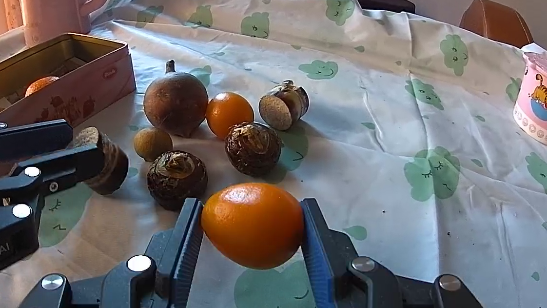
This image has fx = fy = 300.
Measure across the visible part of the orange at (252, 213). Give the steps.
Real span ≈ 3.2 cm
Opposite edges: (252, 182), (252, 268)
Span in the image = 268 − 182 = 86 px
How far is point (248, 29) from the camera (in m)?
0.416
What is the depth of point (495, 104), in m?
0.284
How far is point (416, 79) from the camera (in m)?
0.323
